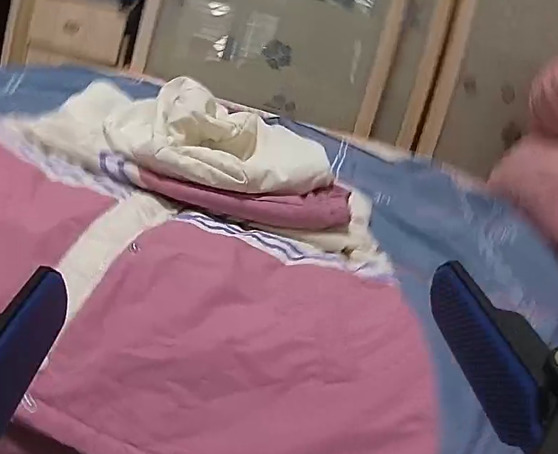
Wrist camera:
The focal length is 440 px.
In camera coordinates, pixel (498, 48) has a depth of 47.8 inches.
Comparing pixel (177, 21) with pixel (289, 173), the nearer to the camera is pixel (289, 173).
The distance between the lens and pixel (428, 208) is 32.3 inches.
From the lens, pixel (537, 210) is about 32.6 inches away.
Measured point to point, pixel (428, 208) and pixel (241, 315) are 23.6 inches apart.
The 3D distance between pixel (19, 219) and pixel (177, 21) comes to 46.6 inches.
